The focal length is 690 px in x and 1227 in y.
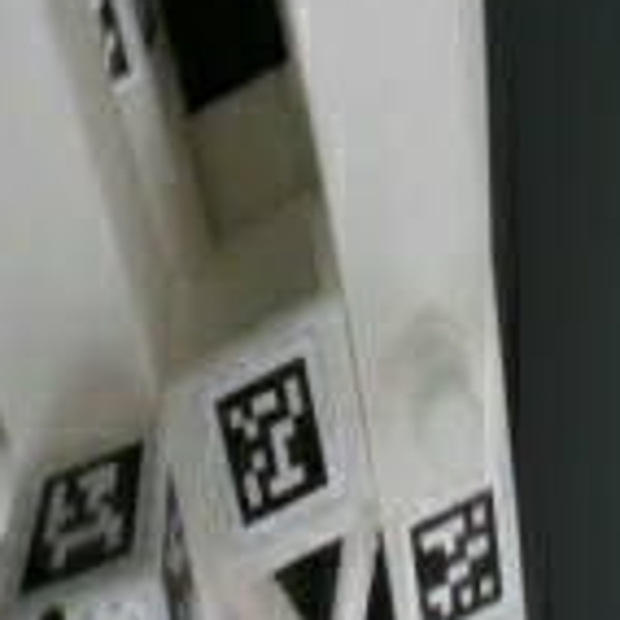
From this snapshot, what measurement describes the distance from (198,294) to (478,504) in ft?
0.303

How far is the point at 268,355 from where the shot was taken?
14.3cm

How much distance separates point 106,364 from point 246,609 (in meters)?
0.052

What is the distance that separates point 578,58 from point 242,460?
0.154m

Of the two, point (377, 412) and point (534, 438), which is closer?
point (377, 412)

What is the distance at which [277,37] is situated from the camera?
0.224m

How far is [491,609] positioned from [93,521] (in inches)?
3.69

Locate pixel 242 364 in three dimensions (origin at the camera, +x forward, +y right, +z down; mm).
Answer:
(143, -14, 6)

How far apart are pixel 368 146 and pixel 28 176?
0.063m

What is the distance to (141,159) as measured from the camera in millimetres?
197

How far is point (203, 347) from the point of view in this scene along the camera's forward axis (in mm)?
149

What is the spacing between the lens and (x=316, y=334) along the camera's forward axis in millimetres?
142

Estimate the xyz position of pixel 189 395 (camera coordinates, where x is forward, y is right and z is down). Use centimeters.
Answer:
(14.3, -2.5, 1.0)

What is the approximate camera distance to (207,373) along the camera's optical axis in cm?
14.3

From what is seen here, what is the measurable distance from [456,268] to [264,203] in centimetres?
10.2

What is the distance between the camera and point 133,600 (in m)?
0.117

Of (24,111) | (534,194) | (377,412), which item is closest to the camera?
(24,111)

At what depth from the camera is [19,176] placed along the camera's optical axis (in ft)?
0.414

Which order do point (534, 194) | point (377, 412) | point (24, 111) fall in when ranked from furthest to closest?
point (534, 194) → point (377, 412) → point (24, 111)

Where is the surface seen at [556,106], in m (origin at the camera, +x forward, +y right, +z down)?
(0.241, 0.086, -0.040)

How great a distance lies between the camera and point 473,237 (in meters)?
0.141

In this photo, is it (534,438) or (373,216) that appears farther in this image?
(534,438)

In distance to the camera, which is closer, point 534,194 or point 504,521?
point 504,521
